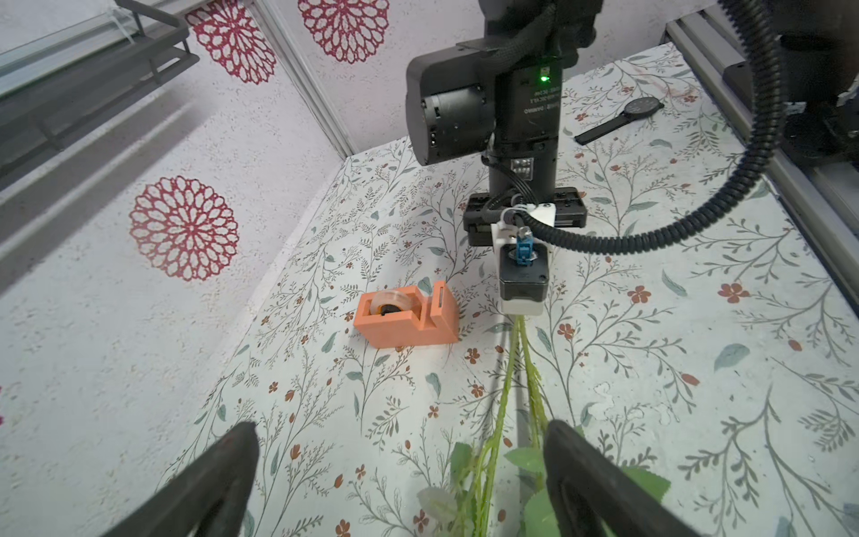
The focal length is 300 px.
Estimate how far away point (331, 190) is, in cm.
75.8
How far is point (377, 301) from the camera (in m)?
0.349
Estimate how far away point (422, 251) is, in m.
0.467
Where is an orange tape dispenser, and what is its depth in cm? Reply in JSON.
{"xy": [406, 316], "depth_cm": 32.6}
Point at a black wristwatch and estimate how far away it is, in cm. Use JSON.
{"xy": [623, 119], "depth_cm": 44.3}
